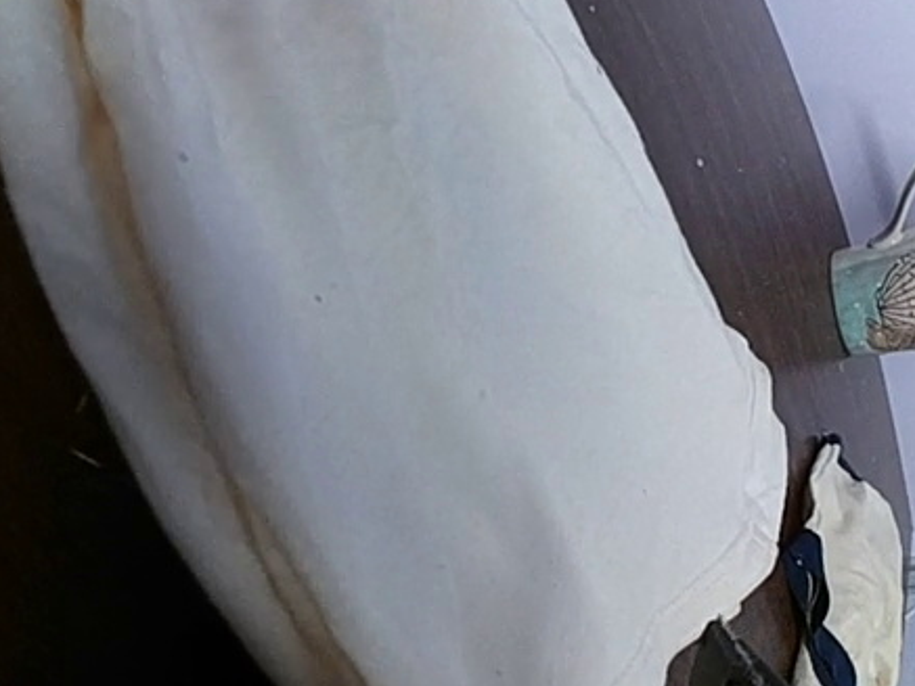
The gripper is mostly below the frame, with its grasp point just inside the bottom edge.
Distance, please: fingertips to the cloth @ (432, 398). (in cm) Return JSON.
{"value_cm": 4.5}
